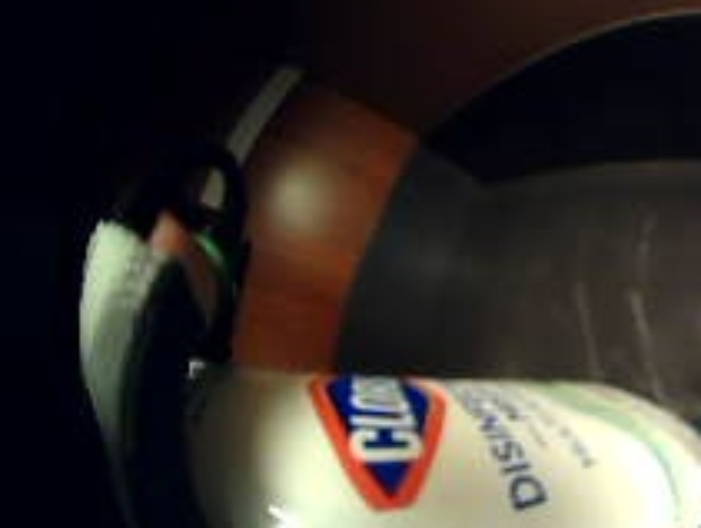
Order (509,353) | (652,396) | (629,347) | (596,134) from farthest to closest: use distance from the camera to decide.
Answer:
(509,353)
(596,134)
(629,347)
(652,396)

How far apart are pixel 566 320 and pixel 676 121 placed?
0.358 m

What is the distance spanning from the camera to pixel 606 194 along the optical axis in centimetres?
29.2

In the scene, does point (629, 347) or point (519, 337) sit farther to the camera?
point (519, 337)

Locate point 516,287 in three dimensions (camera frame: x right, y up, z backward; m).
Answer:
(0.291, -0.038, -0.420)

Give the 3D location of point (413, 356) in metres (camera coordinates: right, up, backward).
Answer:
(0.134, -0.209, -0.589)

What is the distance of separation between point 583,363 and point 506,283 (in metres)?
0.220

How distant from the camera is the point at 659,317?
16.1 cm

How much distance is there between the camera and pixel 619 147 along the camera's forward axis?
0.844 ft

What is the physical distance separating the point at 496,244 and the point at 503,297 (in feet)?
0.385

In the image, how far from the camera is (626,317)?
209mm

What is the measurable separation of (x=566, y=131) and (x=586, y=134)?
0.111ft

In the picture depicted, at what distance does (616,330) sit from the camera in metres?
0.218

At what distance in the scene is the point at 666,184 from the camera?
0.628 feet

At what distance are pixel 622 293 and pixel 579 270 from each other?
0.288ft

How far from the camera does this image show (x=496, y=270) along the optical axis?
47.8 cm

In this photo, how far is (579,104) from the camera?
10.14 inches

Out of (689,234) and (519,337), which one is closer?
(689,234)

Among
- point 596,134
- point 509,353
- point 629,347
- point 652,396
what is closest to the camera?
point 652,396

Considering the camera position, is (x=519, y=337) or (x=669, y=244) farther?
(x=519, y=337)

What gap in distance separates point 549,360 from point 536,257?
0.188 meters

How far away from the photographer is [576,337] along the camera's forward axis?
277mm

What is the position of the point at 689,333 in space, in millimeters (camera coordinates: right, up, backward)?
(354, -65, -116)
